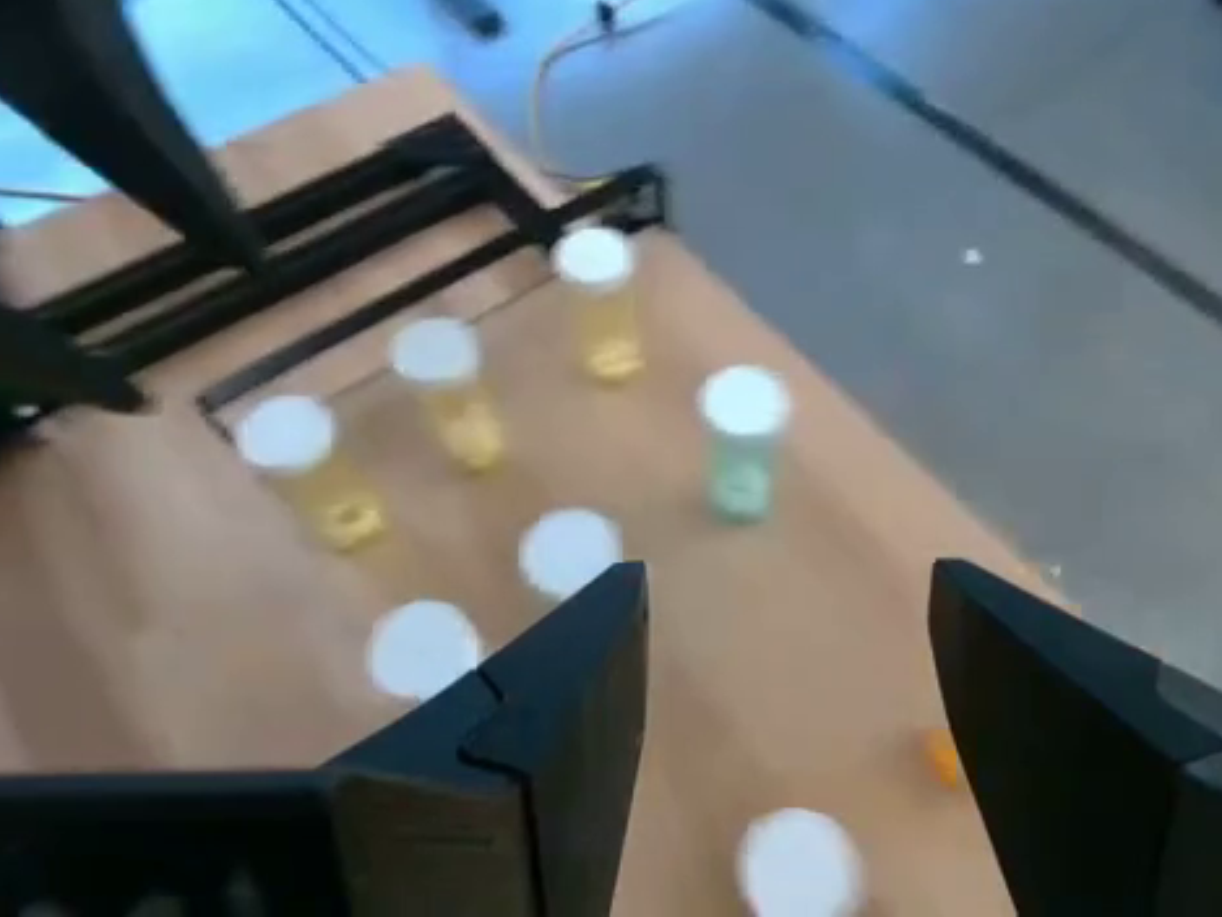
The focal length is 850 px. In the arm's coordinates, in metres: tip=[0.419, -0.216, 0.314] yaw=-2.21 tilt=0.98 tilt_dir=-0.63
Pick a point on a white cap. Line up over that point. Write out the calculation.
White cap: at (801, 866)
Spot straight below the gripper: (769, 847)
Error right in the picture: about 0.005 m
Error up in the picture: about -0.015 m
Picture right, in the arm's axes = (cos(yaw), sin(yaw)) = (cos(-2.21), sin(-2.21)) = (-0.597, -0.803)
Picture up, in the arm's axes = (-sin(yaw), cos(yaw)) = (0.803, -0.597)
Move = error right * picture right + error up * picture up = 0.005 * (-0.597, -0.803) + (-0.015) * (0.803, -0.597) = (-0.015, 0.005) m
Target = tip + move = (0.419, -0.216) + (-0.015, 0.005) = (0.404, -0.211) m
Distance to move = sqrt((-0.015)^2 + 0.005^2) = 0.016 m
Already lined up (within 0.02 m)? 0.016 < 0.02, so yes
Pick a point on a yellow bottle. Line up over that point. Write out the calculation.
Yellow bottle: at (436, 345)
Spot straight below the gripper: (769, 847)
Error right in the picture: about -0.106 m
Error up in the picture: about 0.137 m
Picture right, in the arm's axes = (cos(yaw), sin(yaw)) = (cos(-2.21), sin(-2.21)) = (-0.597, -0.803)
Picture up, in the arm's axes = (-sin(yaw), cos(yaw)) = (0.803, -0.597)
Move = error right * picture right + error up * picture up = -0.106 * (-0.597, -0.803) + 0.137 * (0.803, -0.597) = (0.173, 0.003) m
Target = tip + move = (0.419, -0.216) + (0.173, 0.003) = (0.592, -0.213) m
Distance to move = sqrt(0.173^2 + 0.003^2) = 0.173 m
Already lined up (within 0.02 m)? 0.173 >= 0.02, so no
